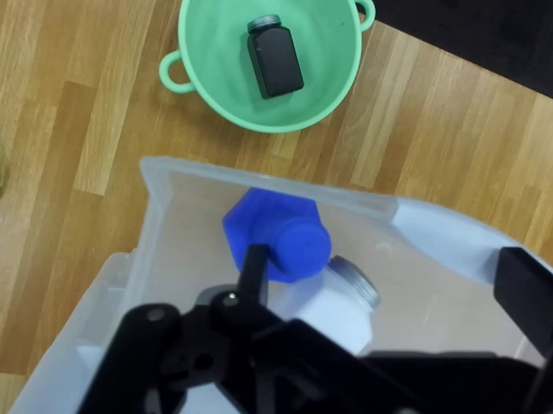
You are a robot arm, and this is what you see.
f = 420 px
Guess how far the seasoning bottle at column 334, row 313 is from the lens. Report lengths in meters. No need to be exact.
0.18 m.
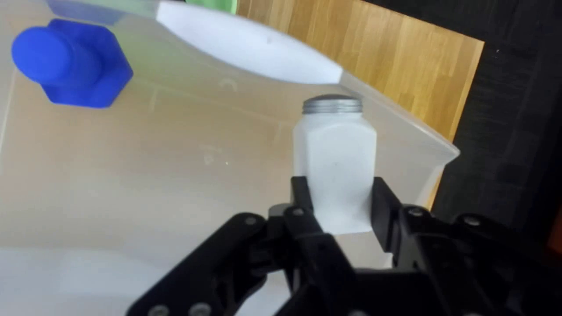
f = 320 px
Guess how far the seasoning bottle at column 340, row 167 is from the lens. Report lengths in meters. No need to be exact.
0.16 m.
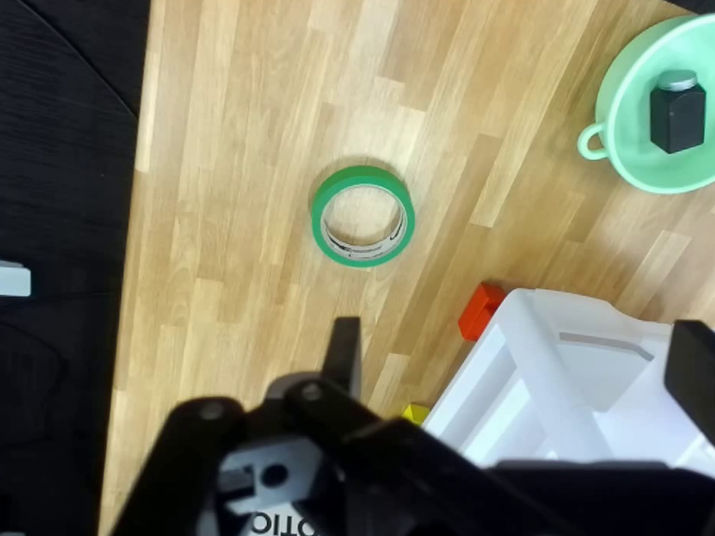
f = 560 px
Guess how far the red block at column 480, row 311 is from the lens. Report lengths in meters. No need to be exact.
0.61 m.
